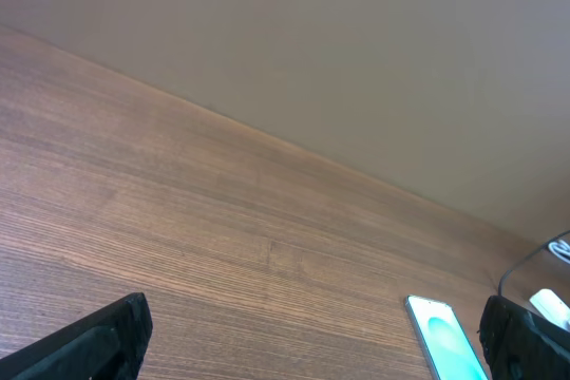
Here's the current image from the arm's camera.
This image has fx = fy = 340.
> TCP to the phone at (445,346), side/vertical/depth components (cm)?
13.5 to the right, 24.2 down and 18.7 forward
